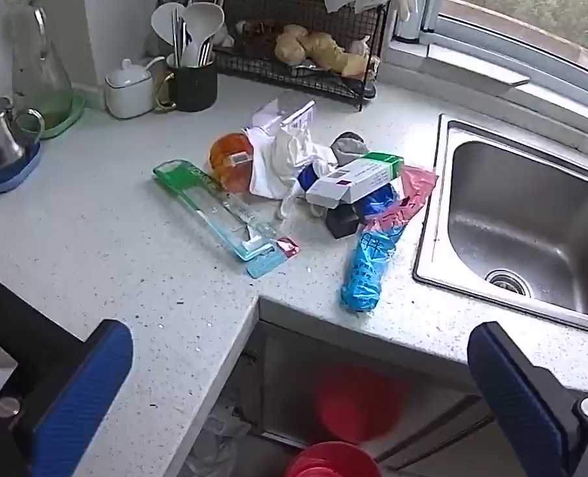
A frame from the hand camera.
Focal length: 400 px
closest to lens, point (289, 310) or point (485, 154) - point (289, 310)
camera proximity point (76, 298) vs point (263, 356) - point (76, 298)
point (392, 309) distance to camera - 408 millimetres
point-to-point distance point (289, 310)–point (76, 298) - 230 millimetres
depth to point (258, 287) - 414 millimetres
estimated depth of point (336, 258) - 448 millimetres
